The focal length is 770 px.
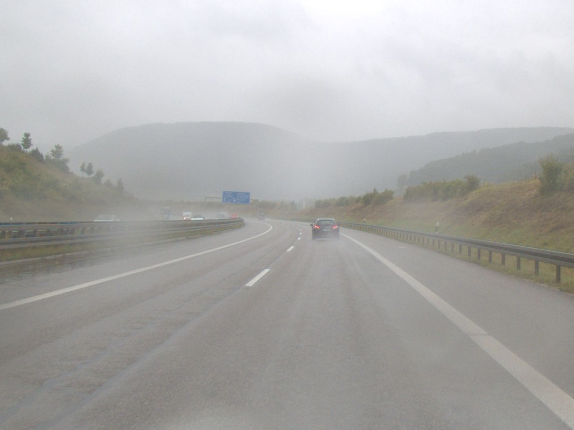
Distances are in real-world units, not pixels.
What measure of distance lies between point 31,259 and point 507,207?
3345 cm

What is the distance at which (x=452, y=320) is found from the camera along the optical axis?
11391mm

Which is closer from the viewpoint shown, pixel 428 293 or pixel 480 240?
pixel 428 293

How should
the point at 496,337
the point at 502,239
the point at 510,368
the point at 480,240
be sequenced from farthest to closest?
the point at 480,240, the point at 502,239, the point at 496,337, the point at 510,368

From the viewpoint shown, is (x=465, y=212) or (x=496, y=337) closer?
(x=496, y=337)

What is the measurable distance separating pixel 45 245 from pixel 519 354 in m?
22.8

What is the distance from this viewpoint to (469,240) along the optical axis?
4631cm

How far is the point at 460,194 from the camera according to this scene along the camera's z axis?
2969 inches

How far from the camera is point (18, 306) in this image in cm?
1377

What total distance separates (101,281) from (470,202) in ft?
168

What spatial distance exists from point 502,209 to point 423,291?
123 feet

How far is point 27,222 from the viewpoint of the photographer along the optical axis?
1244 inches

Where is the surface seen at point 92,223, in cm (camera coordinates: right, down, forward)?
(-998, 44, 4063)

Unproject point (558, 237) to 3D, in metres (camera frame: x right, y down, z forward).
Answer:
(11.81, 0.93, 32.44)

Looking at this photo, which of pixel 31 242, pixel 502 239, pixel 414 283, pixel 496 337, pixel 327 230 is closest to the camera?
pixel 496 337

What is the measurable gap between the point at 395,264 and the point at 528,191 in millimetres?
29831

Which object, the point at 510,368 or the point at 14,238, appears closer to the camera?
the point at 510,368

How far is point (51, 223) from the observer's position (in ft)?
112

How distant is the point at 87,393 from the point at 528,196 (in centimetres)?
4632

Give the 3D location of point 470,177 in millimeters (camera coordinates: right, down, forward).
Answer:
(18280, -3595, 74823)

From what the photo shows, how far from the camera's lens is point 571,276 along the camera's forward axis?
64.3ft

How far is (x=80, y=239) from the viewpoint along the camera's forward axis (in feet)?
106

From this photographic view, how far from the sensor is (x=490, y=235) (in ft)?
146
